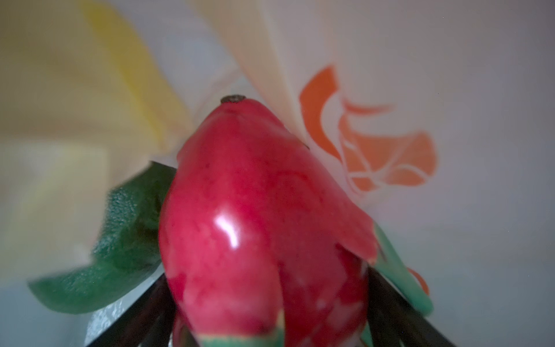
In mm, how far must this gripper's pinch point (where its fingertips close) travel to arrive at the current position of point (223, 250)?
45

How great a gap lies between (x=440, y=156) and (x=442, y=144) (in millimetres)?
15

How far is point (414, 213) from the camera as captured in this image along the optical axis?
182 millimetres

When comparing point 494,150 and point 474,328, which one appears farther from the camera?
point 494,150

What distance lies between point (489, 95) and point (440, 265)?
0.225m

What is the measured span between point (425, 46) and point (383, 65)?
8.1cm

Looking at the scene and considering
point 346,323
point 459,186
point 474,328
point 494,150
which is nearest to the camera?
point 346,323

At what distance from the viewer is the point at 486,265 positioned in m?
0.180

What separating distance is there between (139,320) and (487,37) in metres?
0.480

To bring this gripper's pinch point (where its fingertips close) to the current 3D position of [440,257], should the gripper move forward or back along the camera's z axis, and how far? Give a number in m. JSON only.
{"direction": "forward", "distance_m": 0.080}

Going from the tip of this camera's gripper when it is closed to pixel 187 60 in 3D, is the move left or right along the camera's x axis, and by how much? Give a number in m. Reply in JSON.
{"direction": "left", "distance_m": 0.080}

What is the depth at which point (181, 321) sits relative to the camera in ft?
0.232

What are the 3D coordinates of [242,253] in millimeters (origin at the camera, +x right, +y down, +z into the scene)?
(-9, 24, 60)

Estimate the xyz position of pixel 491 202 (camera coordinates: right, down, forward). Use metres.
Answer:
(0.229, 0.034, 0.202)

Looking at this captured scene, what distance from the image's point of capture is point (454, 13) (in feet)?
0.946

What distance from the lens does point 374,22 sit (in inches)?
9.87

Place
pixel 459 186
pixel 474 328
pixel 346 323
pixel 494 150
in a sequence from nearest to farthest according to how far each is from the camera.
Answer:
pixel 346 323 < pixel 474 328 < pixel 459 186 < pixel 494 150

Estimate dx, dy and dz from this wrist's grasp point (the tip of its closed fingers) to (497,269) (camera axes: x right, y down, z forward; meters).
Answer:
(0.211, 0.039, 0.086)

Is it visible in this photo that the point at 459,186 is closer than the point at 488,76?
Yes

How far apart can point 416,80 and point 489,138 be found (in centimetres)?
10.4

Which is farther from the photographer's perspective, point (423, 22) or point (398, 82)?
point (423, 22)

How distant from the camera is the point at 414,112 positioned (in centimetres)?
21.8

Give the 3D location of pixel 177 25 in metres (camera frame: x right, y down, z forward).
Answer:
(-0.095, -0.135, 0.197)

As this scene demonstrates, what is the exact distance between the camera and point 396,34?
0.251 meters

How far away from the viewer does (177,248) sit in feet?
0.221

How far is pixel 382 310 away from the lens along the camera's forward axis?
0.077m

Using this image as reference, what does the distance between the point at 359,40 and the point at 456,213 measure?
207 mm
